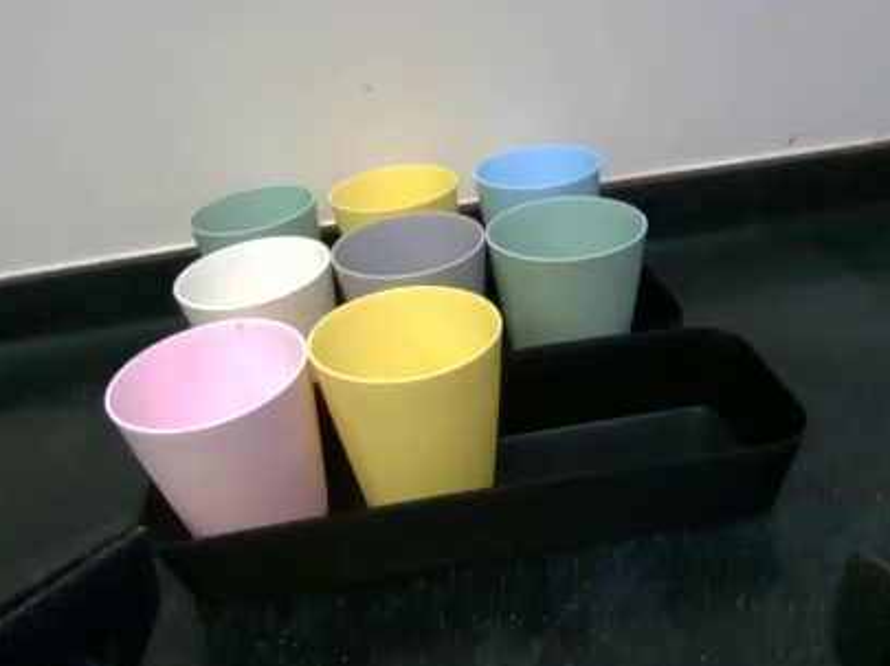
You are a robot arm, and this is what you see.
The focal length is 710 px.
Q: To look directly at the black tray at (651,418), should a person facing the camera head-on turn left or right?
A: Left.
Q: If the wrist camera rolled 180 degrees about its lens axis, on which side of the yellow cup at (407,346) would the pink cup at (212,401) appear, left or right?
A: Right.
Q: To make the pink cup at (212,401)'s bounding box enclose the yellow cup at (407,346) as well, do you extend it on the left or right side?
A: Right.
